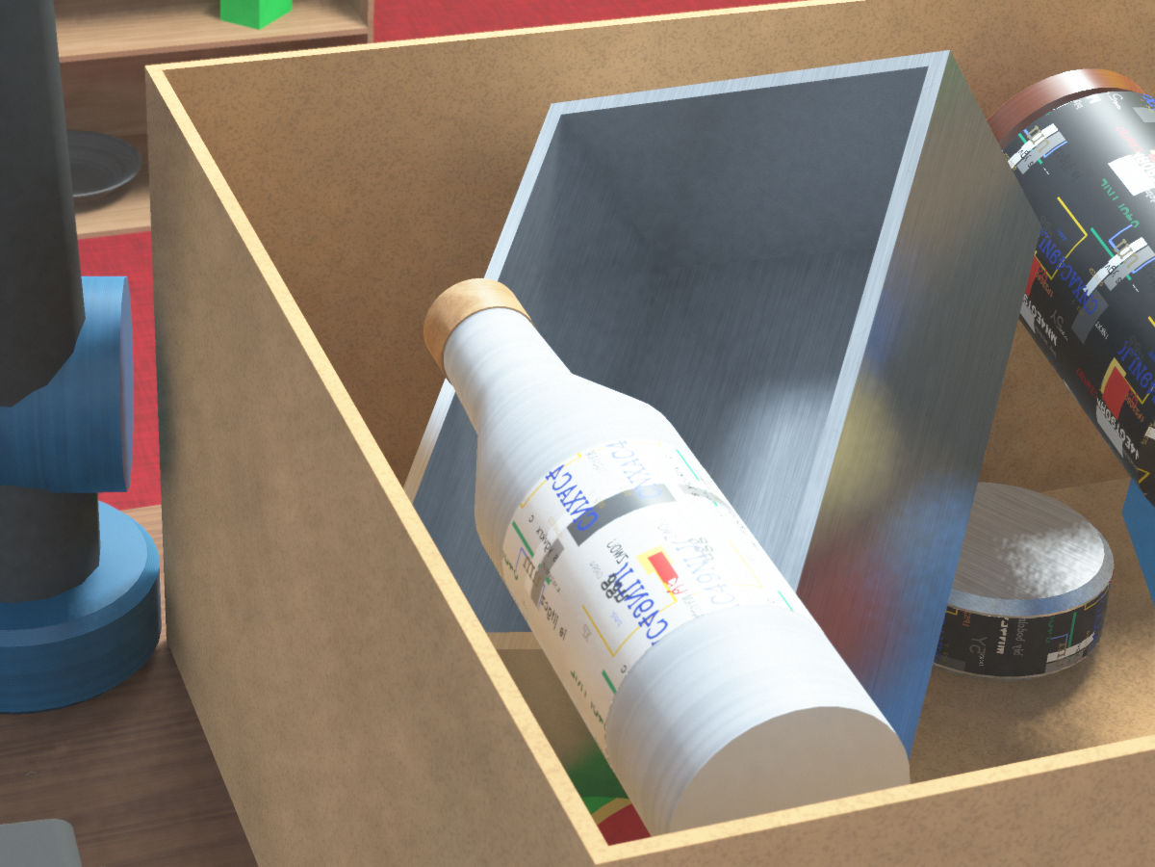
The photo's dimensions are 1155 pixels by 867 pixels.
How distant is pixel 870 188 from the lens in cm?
84.2

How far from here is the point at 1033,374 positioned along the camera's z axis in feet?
3.386

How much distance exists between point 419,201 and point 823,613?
0.854 ft

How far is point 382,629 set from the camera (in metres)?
0.659

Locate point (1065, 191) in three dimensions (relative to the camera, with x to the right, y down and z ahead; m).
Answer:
(0.158, -0.078, 0.870)

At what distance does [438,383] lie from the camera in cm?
93.7

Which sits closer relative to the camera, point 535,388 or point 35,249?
point 535,388

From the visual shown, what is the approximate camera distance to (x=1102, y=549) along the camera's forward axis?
966mm

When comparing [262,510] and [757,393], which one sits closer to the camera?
[262,510]

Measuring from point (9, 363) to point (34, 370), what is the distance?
10 mm

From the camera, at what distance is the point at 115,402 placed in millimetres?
867

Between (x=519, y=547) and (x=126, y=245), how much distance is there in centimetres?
192.5

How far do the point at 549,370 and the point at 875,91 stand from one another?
0.477 feet

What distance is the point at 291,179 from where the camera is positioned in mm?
877

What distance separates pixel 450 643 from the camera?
0.602 m

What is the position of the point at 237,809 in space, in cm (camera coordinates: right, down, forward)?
(-11.1, 12.2, 87.5)

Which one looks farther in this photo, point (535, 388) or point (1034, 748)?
point (1034, 748)

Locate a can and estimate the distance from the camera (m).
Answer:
(1024, 589), 0.942 m
